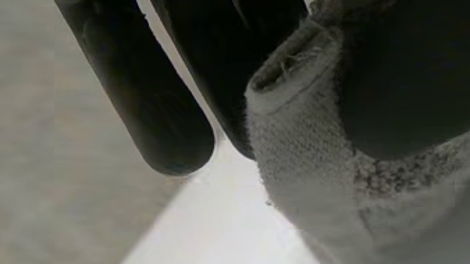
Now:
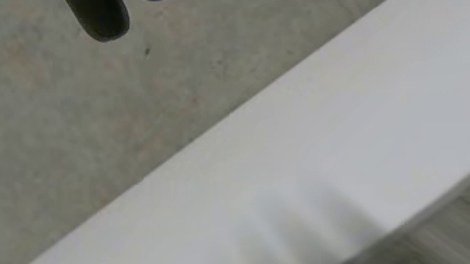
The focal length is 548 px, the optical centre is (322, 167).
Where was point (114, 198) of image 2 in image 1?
[168, 203]
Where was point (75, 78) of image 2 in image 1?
[120, 123]
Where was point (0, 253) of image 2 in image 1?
[97, 263]
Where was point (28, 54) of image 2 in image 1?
[83, 115]
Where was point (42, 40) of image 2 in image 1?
[91, 102]
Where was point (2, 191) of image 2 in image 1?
[88, 218]
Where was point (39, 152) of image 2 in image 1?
[107, 183]
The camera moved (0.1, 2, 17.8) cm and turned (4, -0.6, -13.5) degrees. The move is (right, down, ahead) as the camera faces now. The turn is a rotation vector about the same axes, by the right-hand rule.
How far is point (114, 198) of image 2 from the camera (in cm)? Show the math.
Match in image 1: (168, 203)
Lens distortion: small
Without the rotation = (168, 203) rotated by (-4, 0.6, 13.5) degrees = (165, 205)
Shift in x = 165 - 114 = 51 px
Pixels from centre = 165 - 322 = -157 px
Depth = (focal length × move right - pixels from centre × move ahead) / shift = (548 × 0.1 - (-157) × 17.8) / 51 = (54.8 - (-2794.6)) / 51 = 2849.4 / 51 = 55.9 cm
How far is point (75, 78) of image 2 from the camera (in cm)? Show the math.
Match in image 1: (120, 123)
Lens distortion: small
Without the rotation = (120, 123) rotated by (-4, 0.6, 13.5) degrees = (139, 116)
Shift in x = 139 - 75 = 64 px
Pixels from centre = 139 - 322 = -183 px
Depth = (focal length × move right - pixels from centre × move ahead) / shift = (548 × 0.1 - (-183) × 17.8) / 64 = (54.8 - (-3257.4)) / 64 = 3312.2 / 64 = 51.8 cm
